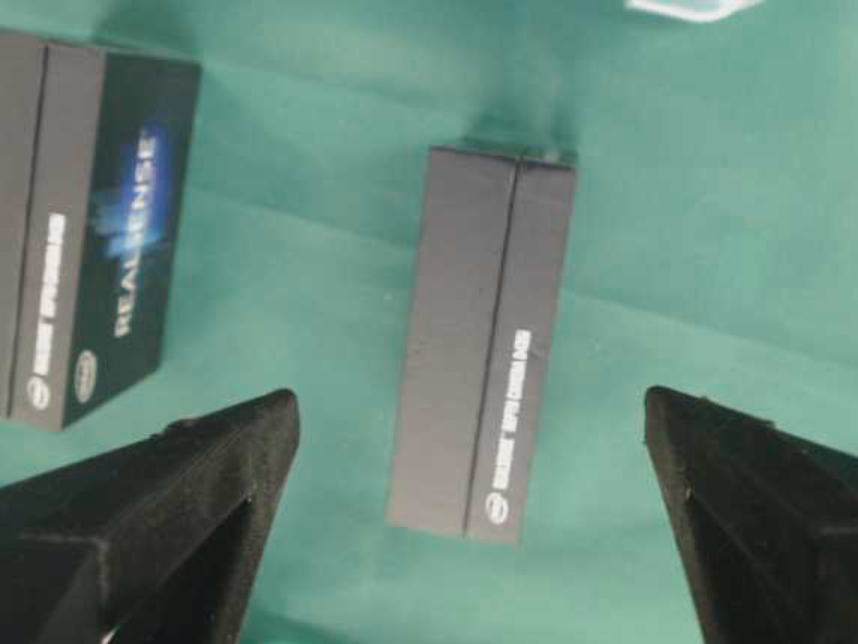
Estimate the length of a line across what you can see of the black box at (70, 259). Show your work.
Physical span ≈ 14.1 cm
Endpoints: (46, 427), (101, 49)
Apparent span = √((101 − 46)² + (427 − 49)²) = 382 px
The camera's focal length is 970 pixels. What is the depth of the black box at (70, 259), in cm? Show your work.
Depth = focal length × physical span / apparent span = 970 × 14.1 / 382 = 35.8 cm
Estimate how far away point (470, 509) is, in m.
0.363
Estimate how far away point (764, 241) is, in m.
0.417
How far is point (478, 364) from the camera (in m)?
0.349
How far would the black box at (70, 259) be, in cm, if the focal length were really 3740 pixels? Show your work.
Depth = focal length × physical span / apparent span = 3740 × 14.1 / 382 = 138.0 cm
